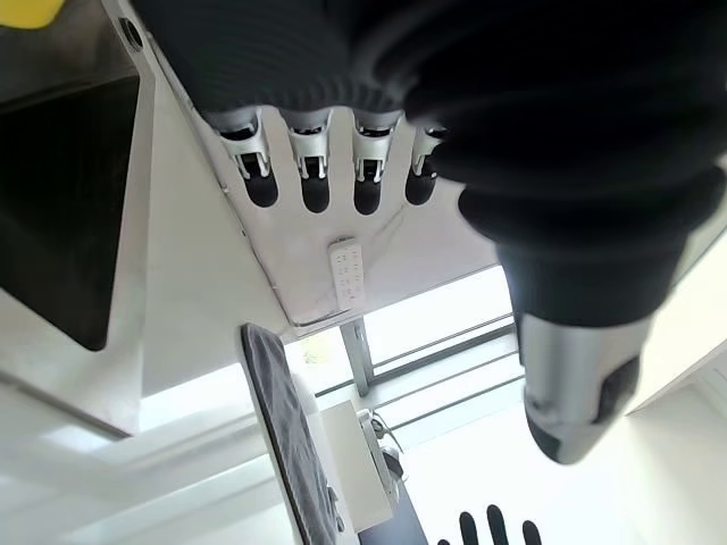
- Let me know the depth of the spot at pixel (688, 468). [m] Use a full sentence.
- The spot at pixel (688, 468) appears at a camera distance of 1.66 meters.
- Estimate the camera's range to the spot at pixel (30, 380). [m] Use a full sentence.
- The distance from the camera to the spot at pixel (30, 380) comes out to 0.10 meters.
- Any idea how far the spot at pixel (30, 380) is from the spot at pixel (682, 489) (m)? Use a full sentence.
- The distance from the spot at pixel (30, 380) to the spot at pixel (682, 489) is 2.34 meters.
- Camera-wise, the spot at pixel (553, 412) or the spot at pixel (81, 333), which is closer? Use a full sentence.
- Weighing the spot at pixel (553, 412) against the spot at pixel (81, 333) for camera distance, the nearer is the spot at pixel (553, 412).
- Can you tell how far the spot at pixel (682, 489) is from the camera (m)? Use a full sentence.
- The picture puts the spot at pixel (682, 489) at a depth of 1.61 meters.
